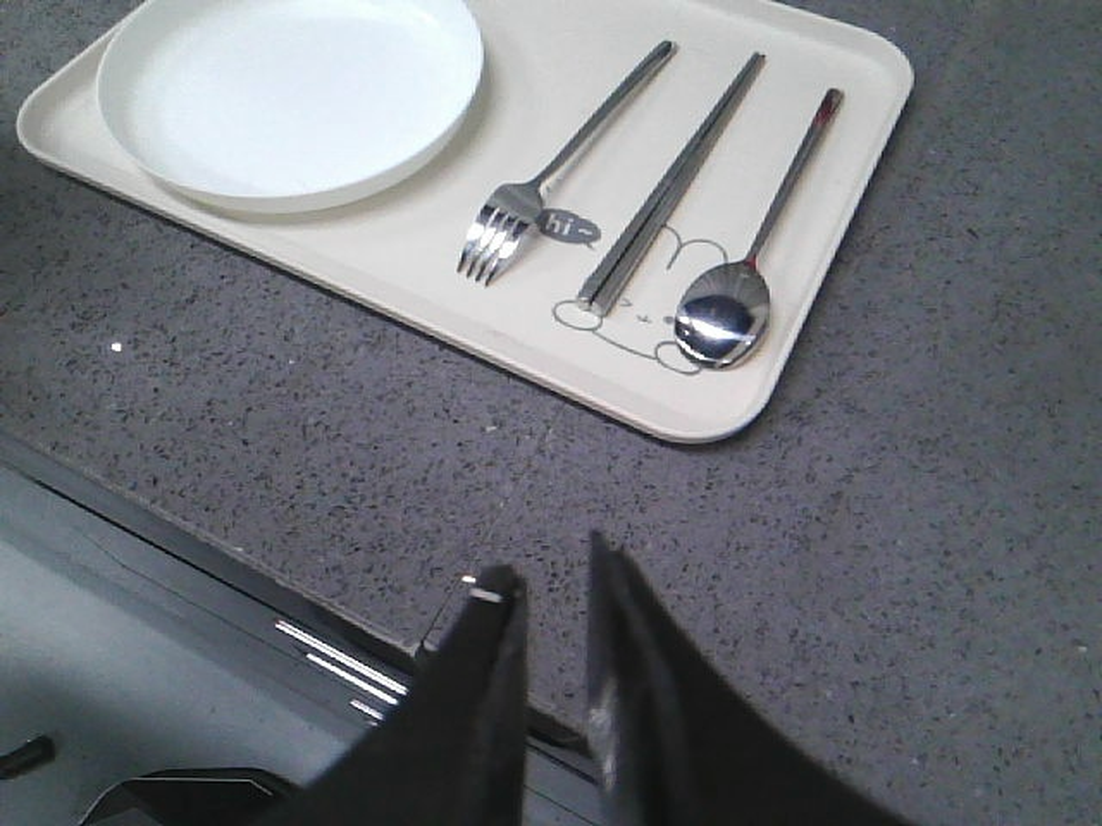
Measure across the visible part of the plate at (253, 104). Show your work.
True size ≈ 17.2 cm
Opposite edges: (100, 106), (467, 106)
Size in pixels = 467 − 100 = 367 px
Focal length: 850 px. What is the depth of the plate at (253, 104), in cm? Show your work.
Distance = focal length × true size ÷ size in pixels = 850 × 17.2 ÷ 367 = 39.8 cm
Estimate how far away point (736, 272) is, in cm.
35.4
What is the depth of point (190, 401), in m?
0.337
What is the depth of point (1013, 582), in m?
0.300
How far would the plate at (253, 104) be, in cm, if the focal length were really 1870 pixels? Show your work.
Distance = focal length × true size ÷ size in pixels = 1870 × 17.2 ÷ 367 = 87.6 cm
